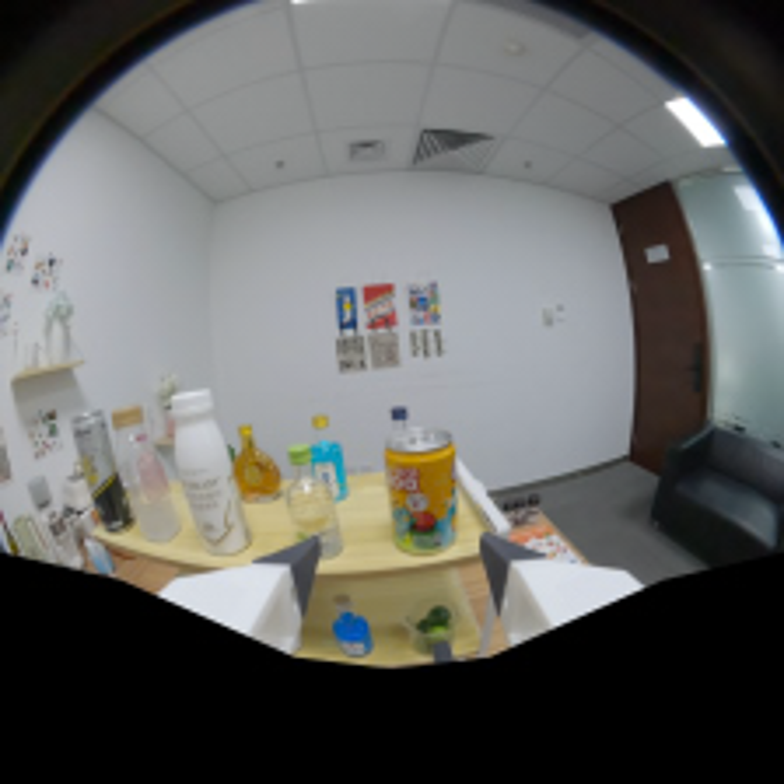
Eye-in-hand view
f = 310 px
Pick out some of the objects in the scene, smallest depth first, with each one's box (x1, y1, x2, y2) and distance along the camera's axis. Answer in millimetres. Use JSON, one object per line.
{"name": "white bottle", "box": [172, 388, 252, 556], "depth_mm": 209}
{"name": "orange yellow can", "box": [385, 427, 458, 556], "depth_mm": 210}
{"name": "clear glass bottle", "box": [112, 406, 182, 542], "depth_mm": 215}
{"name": "clear bottle with green cap", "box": [287, 444, 343, 560], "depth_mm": 219}
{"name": "clear plastic bowl", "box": [402, 595, 458, 654], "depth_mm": 251}
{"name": "light blue bottle", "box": [312, 413, 350, 500], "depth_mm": 322}
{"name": "amber glass bottle", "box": [234, 424, 280, 504], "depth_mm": 328}

